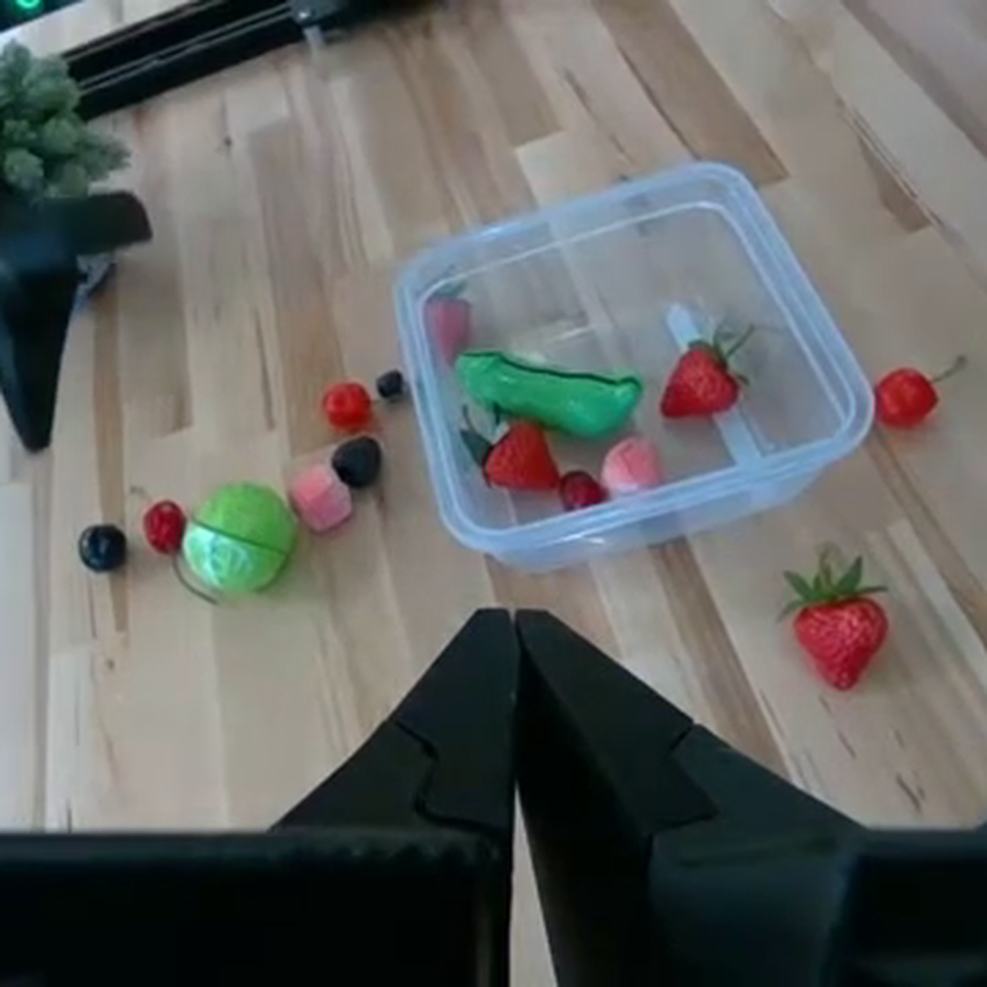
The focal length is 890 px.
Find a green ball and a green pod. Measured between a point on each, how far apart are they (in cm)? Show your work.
Green ball: pixel (239, 535), depth ~ 40.5 cm
Green pod: pixel (577, 401), depth ~ 40.8 cm
Difference across the image ~ 16.6 cm
Depth difference = 40.8 - 40.5 = 0.3 cm
Straight-line distance = sqrt(difference across the image**2 + depth difference**2) = sqrt(16.6**2 + 0.3**2) = 16.6 cm
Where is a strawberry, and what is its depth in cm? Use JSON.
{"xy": [837, 615], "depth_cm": 33.0}
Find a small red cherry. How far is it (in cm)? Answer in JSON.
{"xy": [344, 398], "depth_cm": 45.7}
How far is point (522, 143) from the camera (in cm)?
55.1
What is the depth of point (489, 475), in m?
0.42
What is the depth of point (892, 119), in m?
0.48
